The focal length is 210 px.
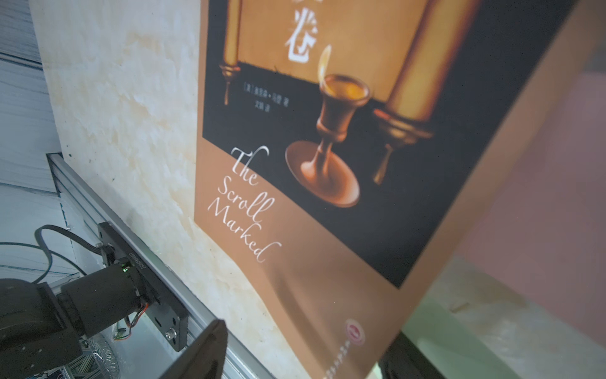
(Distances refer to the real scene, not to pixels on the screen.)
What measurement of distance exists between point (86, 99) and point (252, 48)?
26.4 centimetres

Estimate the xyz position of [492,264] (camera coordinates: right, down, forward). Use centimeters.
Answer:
(7.3, 2.3, 8.0)

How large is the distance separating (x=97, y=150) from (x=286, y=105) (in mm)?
297

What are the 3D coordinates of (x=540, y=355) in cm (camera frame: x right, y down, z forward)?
(9.0, 5.5, 7.9)

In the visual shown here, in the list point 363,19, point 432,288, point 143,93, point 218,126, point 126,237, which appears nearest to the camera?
point 363,19

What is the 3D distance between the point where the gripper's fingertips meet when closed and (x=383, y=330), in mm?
30

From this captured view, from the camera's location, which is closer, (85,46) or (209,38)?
(209,38)

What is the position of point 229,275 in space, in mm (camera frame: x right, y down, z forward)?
(-58, 60, 175)

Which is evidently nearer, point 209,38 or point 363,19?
point 363,19

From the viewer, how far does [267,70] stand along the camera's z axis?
0.298 ft

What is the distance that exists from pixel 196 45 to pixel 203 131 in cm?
4.9

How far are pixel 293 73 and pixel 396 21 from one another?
38 mm

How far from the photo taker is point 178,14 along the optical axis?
0.436ft

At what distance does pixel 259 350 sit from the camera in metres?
0.179

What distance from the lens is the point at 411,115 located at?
6.3 centimetres

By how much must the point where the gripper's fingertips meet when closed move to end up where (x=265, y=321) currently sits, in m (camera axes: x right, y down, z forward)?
(-0.032, 0.038, 0.069)

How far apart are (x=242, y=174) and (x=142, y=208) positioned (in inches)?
7.13

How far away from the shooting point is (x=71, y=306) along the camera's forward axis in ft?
0.692

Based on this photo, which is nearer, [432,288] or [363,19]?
[363,19]

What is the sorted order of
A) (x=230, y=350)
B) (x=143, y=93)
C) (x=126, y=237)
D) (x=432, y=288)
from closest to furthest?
(x=432, y=288) → (x=143, y=93) → (x=230, y=350) → (x=126, y=237)

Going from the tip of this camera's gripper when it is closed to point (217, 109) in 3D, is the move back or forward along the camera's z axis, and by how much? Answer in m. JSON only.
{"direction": "forward", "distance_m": 0.025}

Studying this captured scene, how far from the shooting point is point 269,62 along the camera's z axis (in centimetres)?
8.9

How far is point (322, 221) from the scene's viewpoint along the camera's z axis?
0.094m

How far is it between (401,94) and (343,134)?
0.069ft

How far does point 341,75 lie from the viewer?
7.3 cm

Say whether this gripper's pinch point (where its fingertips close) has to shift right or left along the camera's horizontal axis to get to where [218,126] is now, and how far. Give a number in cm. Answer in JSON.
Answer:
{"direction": "left", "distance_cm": 5.2}

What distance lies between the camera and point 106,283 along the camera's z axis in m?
0.235
